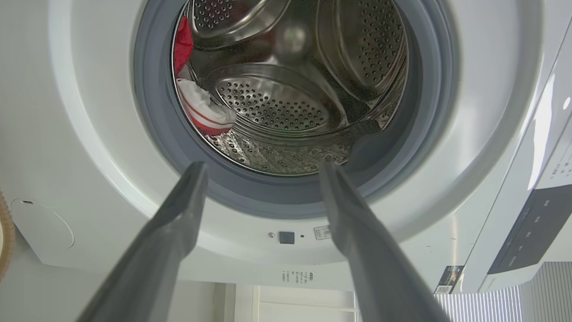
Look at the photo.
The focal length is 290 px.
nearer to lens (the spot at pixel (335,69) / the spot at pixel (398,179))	the spot at pixel (398,179)
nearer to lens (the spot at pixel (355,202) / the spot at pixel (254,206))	the spot at pixel (355,202)
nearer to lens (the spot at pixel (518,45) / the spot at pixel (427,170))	the spot at pixel (518,45)
